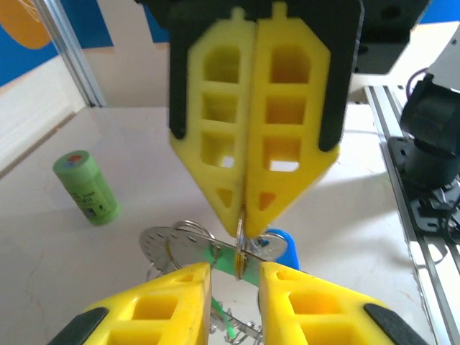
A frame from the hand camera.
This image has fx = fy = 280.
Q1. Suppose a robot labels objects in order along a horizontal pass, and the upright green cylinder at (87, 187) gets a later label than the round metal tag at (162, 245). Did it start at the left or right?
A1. Right

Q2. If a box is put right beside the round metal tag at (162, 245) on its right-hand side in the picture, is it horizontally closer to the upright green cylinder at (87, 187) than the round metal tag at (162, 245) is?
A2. No

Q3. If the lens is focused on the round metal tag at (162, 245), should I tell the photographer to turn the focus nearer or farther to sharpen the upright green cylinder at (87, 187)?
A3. Farther

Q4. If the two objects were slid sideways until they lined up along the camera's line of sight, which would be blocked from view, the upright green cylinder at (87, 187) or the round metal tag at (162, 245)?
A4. The upright green cylinder

